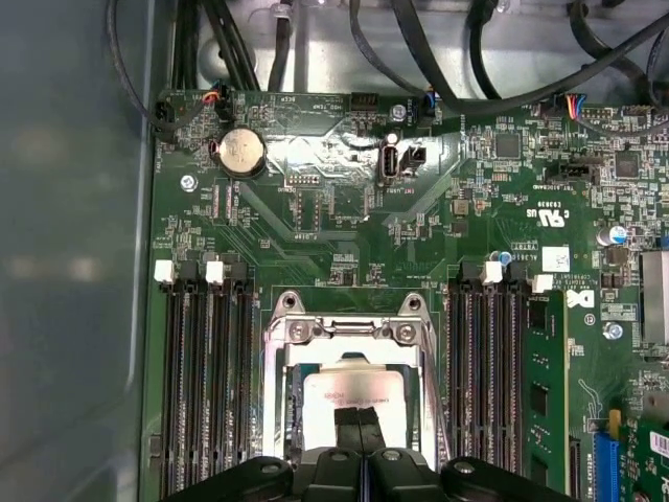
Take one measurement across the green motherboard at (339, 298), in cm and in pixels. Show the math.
Real span ~ 22.5 cm
Edges: (149, 295), (642, 304)
Span in the image = sqrt((642 - 149)**2 + (304 - 295)**2) = 493 px
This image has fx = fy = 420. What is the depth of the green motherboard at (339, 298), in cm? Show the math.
Depth = focal length * real span / span in the image = 420 * 22.5 / 493 = 19.2 cm
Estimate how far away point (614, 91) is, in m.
0.209
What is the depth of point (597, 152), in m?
0.194
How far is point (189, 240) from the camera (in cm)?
18.5
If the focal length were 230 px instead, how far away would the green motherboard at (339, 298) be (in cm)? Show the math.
Depth = focal length * real span / span in the image = 230 * 22.5 / 493 = 10.5 cm
